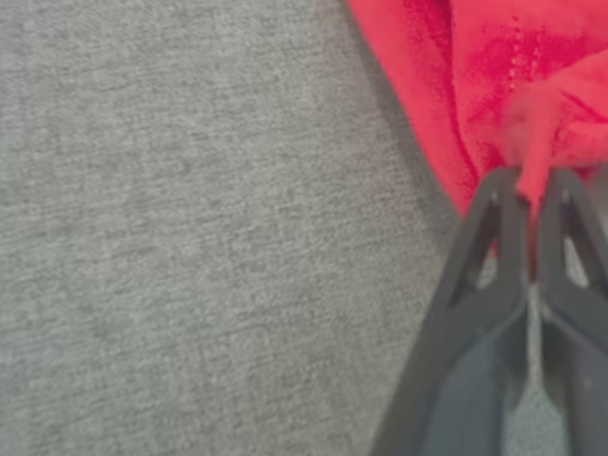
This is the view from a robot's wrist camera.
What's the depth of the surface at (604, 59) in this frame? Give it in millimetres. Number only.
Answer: 131
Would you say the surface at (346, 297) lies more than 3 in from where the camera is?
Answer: Yes
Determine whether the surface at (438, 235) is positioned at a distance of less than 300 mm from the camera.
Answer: Yes
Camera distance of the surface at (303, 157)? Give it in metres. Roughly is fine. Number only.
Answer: 0.15
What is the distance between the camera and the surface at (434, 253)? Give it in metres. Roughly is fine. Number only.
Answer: 0.15
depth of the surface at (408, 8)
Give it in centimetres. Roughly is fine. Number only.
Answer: 15
